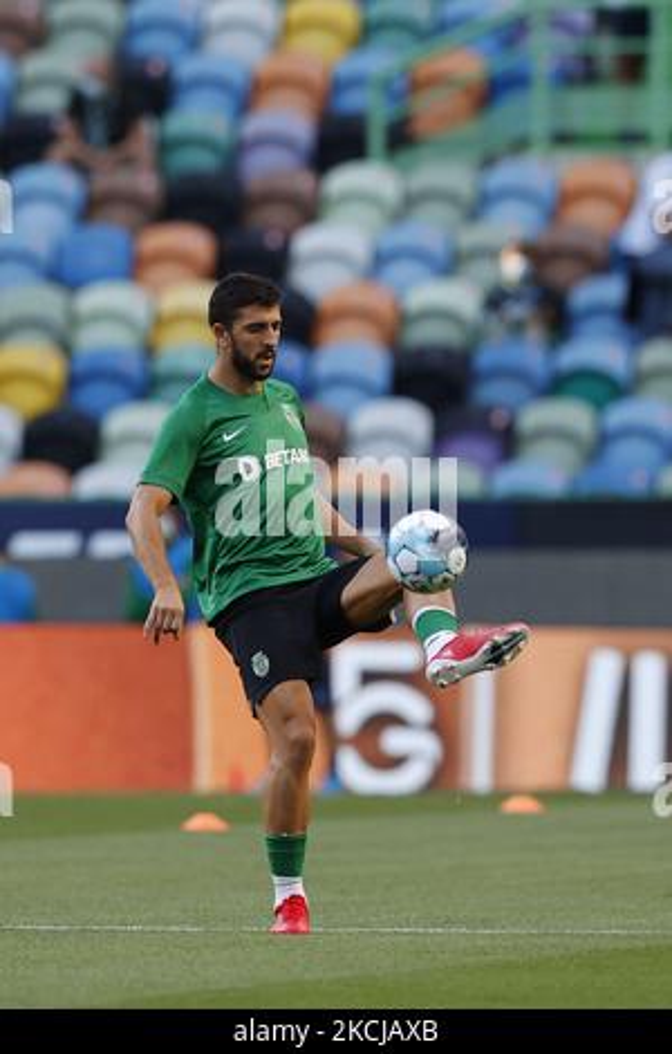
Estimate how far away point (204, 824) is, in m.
17.922
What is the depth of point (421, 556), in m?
10.648
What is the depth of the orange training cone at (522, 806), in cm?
1943.8
